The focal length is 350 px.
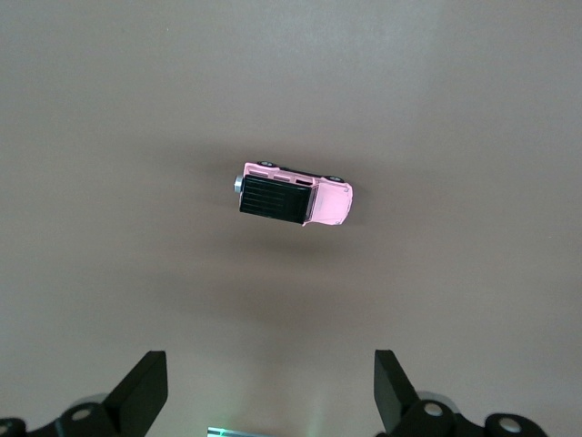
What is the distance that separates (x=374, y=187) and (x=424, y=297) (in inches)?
6.57

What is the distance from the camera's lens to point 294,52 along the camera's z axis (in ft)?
1.175

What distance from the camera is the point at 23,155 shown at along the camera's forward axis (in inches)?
15.98

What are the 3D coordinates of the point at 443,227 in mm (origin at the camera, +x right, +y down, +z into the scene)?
(180, 6, 424)

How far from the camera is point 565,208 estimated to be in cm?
41.0

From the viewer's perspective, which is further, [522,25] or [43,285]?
[43,285]

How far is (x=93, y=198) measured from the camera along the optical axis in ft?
1.389

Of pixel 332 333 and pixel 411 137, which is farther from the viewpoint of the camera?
pixel 332 333

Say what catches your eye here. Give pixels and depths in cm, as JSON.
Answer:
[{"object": "jeep", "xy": [293, 195], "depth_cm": 37.0}]

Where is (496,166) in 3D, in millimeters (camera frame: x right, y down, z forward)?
(228, -63, 395)

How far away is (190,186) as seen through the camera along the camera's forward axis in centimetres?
41.5

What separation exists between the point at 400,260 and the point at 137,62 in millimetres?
375

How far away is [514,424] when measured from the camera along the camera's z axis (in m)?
0.093

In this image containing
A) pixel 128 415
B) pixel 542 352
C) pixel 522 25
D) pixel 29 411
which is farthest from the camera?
pixel 29 411

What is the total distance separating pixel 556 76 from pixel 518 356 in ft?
1.200

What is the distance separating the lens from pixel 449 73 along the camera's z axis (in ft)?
1.183

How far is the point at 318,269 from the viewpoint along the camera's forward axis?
45.0 centimetres

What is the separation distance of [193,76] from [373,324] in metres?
0.378
